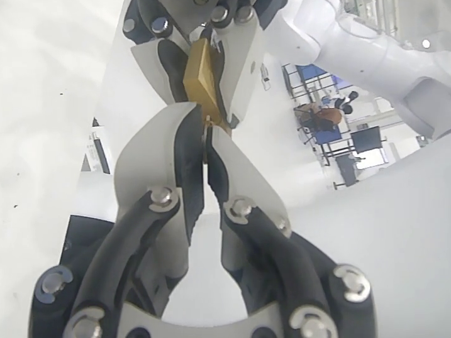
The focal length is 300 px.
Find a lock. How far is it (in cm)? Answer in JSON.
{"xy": [200, 75], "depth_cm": 12.3}
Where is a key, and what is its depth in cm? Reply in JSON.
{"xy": [209, 122], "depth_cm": 13.3}
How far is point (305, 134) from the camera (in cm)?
561.5
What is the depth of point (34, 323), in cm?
6.4
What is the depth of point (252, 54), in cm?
13.5
